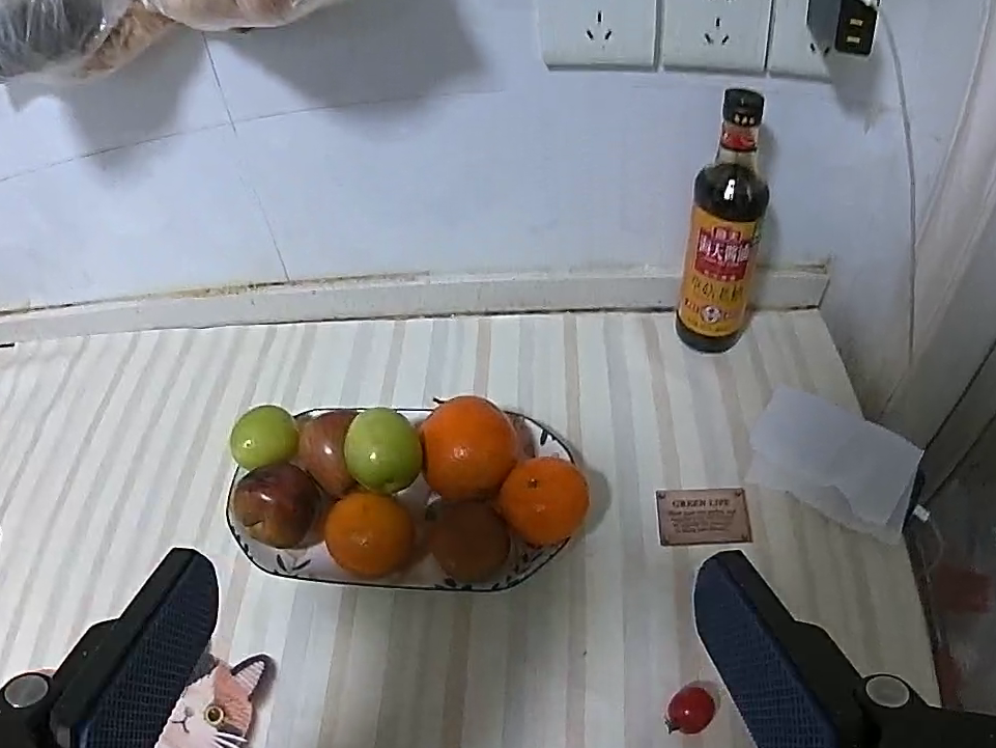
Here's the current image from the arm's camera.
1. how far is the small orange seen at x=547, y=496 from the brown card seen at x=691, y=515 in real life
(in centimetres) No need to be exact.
13 cm.
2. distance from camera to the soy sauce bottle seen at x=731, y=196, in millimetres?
451 mm.
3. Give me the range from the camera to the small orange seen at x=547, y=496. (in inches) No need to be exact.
16 in.
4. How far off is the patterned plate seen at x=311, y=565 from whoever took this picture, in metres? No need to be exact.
0.46 m.
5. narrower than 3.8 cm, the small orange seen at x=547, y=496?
No.
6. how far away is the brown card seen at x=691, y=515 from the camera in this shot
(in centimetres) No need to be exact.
47 cm.
